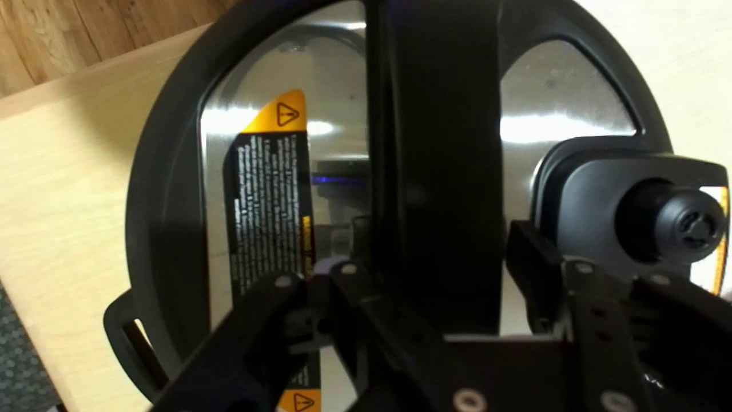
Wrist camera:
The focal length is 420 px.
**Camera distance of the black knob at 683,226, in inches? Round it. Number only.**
6

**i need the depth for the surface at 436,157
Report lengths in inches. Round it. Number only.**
5

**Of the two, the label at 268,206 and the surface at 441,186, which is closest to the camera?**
surface at 441,186

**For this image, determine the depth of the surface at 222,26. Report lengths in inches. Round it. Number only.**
6

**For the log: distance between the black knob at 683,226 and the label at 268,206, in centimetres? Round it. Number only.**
15

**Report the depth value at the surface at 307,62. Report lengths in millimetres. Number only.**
164

